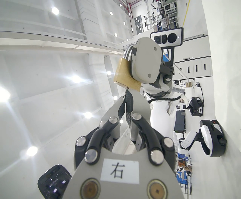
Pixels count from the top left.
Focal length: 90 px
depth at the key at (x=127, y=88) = 0.4 ft.
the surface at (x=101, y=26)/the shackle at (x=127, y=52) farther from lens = The surface at (x=101, y=26).
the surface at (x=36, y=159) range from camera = 6.8 ft.
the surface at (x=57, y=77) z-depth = 8.6 ft.
